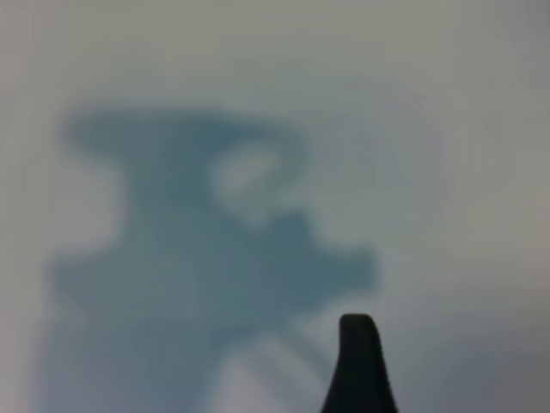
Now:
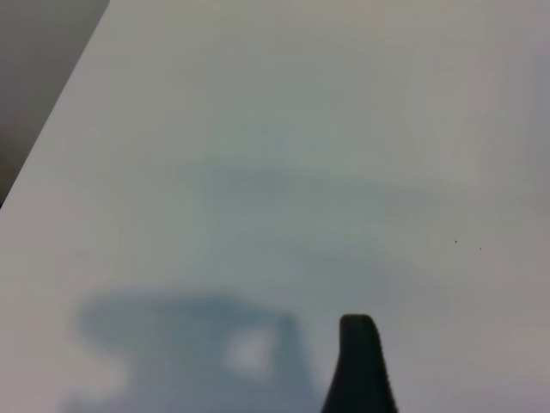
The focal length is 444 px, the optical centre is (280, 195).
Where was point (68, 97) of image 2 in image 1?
out of view
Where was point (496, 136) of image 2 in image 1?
out of view
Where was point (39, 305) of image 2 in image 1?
out of view
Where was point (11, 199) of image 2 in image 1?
out of view
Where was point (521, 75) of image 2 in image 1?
out of view
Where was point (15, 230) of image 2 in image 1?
out of view
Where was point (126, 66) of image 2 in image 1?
out of view
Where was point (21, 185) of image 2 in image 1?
out of view
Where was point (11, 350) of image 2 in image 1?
out of view
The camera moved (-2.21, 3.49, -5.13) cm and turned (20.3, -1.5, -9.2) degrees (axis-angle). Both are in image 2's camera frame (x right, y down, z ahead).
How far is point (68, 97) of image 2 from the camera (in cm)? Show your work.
In image 1: out of view, so can't triangulate
Depth by eye ≈ 31.7 cm
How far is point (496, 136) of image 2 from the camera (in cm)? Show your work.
In image 1: out of view, so can't triangulate
Depth by eye ≈ 30.9 cm
